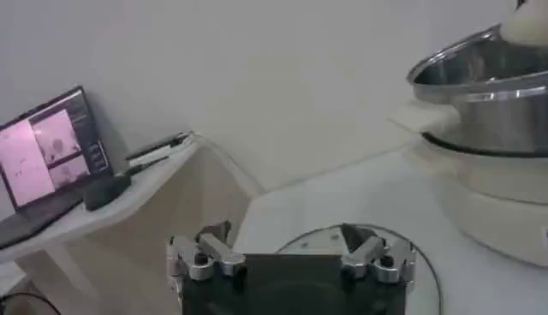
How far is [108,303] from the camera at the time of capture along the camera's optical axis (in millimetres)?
1047

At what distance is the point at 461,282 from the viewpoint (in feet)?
1.077

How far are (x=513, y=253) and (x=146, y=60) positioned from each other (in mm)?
776

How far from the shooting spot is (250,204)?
76.1cm

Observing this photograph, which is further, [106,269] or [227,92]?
[106,269]

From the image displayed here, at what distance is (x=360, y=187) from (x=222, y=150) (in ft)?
1.196

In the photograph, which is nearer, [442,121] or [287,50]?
[442,121]

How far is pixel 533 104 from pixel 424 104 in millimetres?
112

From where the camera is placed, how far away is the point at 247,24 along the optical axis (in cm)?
63.3

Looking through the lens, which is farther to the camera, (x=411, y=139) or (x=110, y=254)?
(x=110, y=254)

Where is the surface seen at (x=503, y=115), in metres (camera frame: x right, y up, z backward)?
(0.205, 0.038, -0.248)

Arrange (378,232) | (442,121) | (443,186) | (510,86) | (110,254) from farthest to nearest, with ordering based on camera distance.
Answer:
(110,254) > (378,232) > (443,186) > (442,121) > (510,86)

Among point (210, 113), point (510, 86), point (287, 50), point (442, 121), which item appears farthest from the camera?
point (210, 113)

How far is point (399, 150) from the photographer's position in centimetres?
66.4

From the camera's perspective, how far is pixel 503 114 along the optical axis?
0.811 ft

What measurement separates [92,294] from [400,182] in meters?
1.134

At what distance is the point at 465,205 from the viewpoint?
1.131ft

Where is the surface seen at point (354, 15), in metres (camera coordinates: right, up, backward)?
(0.174, 0.301, -0.595)

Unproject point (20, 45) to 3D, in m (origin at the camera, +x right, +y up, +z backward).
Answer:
(-0.650, 0.290, -0.728)

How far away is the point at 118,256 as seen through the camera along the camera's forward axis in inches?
37.51

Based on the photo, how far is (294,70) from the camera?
2.146 ft

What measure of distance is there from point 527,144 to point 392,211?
0.266 m

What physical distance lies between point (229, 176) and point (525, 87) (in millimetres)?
649
